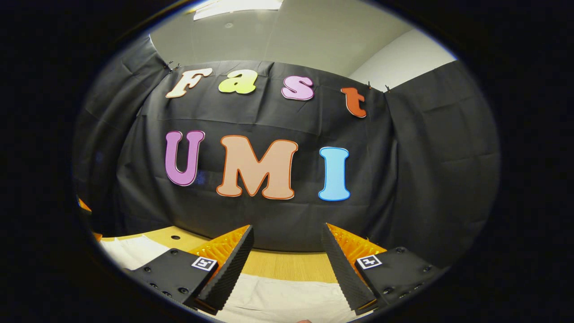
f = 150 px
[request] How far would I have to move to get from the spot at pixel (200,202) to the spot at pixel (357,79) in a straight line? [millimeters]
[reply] 2348 millimeters
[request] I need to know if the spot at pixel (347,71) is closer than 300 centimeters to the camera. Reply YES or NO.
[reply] YES
